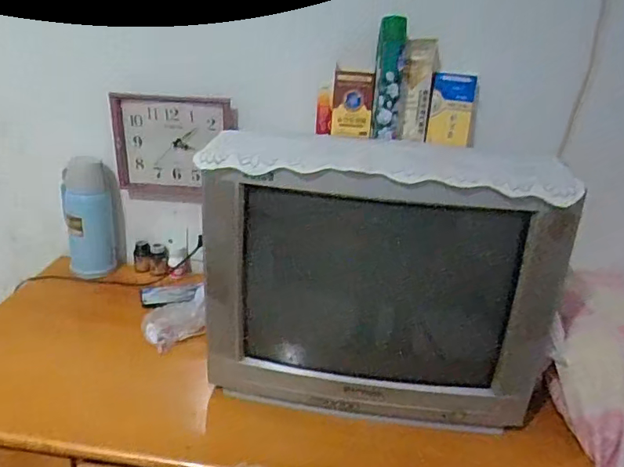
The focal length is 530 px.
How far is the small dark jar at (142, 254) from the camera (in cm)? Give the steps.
Edge pixels: (141, 240), (141, 272)
True size ≈ 8.3 cm
Size in the image = 272 - 240 = 32 px
Depth = focal length · true size / size in the image = 530 · 8.3 / 32 = 137.5 cm
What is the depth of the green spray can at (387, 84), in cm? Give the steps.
Edge pixels: (394, 14), (382, 138)
True size ≈ 25.1 cm
Size in the image = √((394 - 382)² + (138 - 14)²) = 125 px
Depth = focal length · true size / size in the image = 530 · 25.1 / 125 = 106.4 cm
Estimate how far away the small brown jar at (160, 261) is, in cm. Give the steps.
Edge pixels: (159, 243), (159, 276)
True size ≈ 8.3 cm
Size in the image = 276 - 243 = 33 px
Depth = focal length · true size / size in the image = 530 · 8.3 / 33 = 133.3 cm
